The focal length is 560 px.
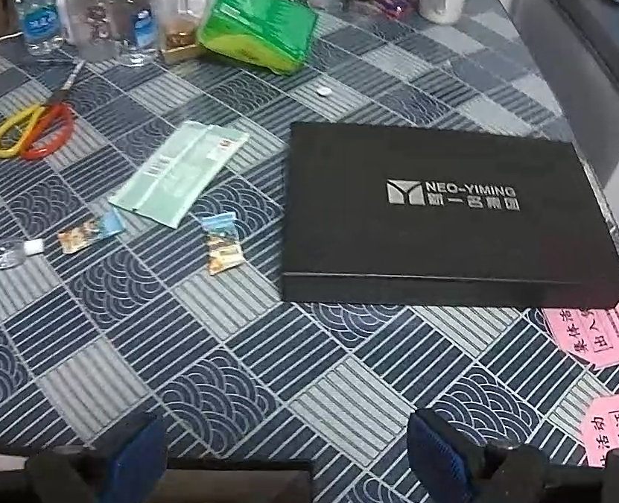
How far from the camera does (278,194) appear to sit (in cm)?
56.7

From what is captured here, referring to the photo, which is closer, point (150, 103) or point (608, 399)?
point (608, 399)

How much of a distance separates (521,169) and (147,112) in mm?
442

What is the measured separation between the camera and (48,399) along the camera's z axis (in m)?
0.417

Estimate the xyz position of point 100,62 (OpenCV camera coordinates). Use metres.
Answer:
(-0.297, -0.275, 0.729)

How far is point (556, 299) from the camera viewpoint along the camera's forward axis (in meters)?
0.478

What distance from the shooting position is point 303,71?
28.11 inches

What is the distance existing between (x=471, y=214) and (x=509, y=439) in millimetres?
207

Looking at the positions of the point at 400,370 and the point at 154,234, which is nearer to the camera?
the point at 400,370

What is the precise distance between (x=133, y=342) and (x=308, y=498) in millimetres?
238

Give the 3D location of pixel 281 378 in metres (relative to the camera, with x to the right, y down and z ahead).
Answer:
(-0.022, 0.102, 0.439)

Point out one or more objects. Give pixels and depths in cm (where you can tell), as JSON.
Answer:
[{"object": "paper packet", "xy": [176, 171], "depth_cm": 57.1}, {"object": "black lid", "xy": [444, 220], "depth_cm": 50.0}, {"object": "open box", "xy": [14, 457]}]

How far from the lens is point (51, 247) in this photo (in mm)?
518

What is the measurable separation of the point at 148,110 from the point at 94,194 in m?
0.148

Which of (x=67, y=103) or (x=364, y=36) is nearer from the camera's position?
(x=67, y=103)

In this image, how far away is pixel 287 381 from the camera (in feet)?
1.438

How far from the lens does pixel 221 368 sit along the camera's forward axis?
443mm

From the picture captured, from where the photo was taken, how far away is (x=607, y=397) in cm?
43.1
